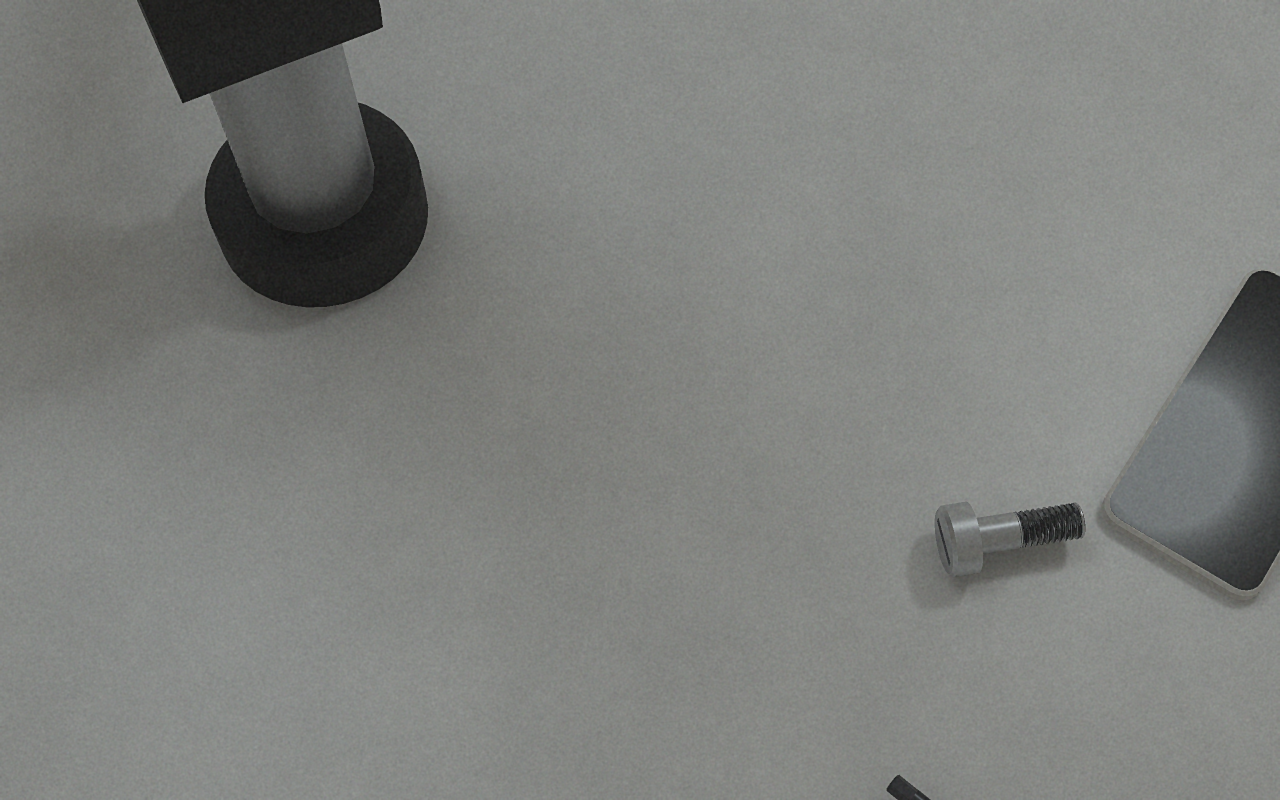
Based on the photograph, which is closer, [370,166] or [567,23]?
[370,166]

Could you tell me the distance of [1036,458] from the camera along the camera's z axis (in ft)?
2.422

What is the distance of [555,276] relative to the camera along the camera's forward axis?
783 mm

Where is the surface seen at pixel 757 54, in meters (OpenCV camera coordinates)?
(0.059, -0.173, 0.841)

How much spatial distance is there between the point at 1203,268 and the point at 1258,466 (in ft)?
0.347

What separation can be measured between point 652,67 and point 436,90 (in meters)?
0.108

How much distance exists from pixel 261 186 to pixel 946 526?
1.074 feet

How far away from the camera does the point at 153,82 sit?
2.746ft

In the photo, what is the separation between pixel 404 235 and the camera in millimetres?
764

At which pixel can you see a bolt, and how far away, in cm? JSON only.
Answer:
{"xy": [999, 532], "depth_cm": 69.8}

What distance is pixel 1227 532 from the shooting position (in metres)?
0.712

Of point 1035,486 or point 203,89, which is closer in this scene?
point 203,89

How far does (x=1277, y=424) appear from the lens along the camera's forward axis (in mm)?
735

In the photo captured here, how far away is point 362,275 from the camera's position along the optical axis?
2.493ft

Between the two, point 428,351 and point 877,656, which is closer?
point 877,656

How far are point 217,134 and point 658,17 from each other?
22.8 cm

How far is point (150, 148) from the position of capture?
819 millimetres

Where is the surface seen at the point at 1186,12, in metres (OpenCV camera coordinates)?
(0.277, -0.197, 0.850)
